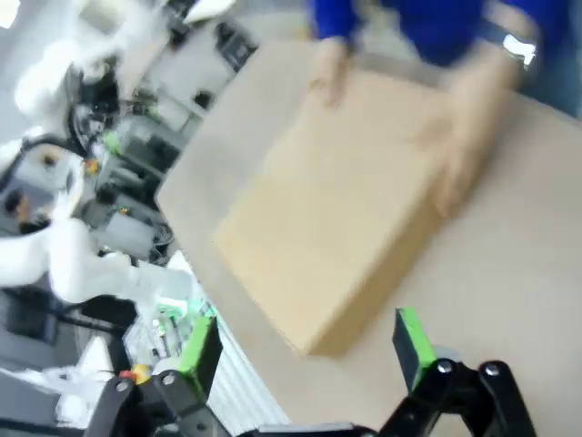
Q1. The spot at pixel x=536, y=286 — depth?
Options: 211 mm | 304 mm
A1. 304 mm

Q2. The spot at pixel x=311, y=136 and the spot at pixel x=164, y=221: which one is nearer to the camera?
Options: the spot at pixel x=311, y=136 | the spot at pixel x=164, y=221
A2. the spot at pixel x=311, y=136

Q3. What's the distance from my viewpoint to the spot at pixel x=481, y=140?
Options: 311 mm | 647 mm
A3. 311 mm

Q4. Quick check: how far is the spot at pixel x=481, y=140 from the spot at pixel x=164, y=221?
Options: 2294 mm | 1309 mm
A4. 2294 mm

